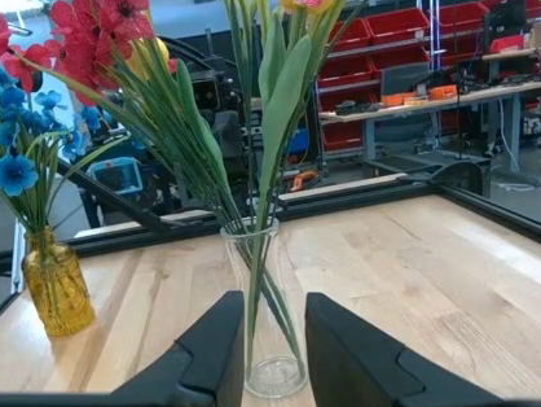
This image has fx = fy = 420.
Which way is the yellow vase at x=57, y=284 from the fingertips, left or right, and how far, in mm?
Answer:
Left by 221mm
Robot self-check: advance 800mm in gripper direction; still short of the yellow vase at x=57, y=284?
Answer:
No
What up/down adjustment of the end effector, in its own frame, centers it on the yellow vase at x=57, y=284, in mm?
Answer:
Down by 169mm
